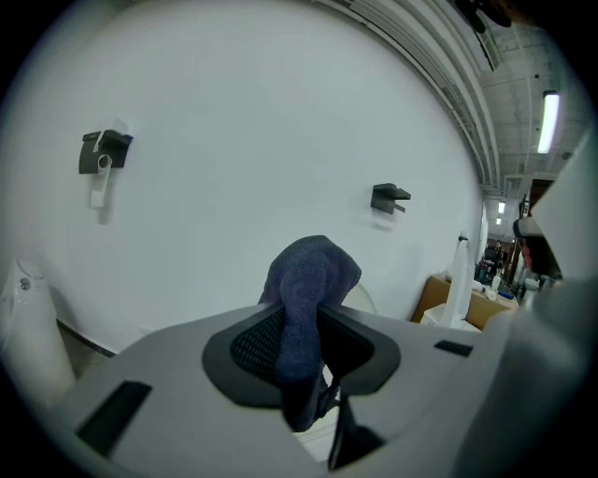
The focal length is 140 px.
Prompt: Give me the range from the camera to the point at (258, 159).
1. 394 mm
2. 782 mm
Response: 1.

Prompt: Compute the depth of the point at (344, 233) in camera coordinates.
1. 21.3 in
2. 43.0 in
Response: 1.

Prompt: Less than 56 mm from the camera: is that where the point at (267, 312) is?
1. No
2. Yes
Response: 1.

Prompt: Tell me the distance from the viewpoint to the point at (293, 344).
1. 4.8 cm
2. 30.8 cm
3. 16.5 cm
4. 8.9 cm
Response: 4.

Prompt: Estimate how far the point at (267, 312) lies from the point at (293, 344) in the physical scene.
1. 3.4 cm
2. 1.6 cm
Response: 1.

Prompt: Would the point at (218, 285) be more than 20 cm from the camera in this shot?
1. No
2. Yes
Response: 2.

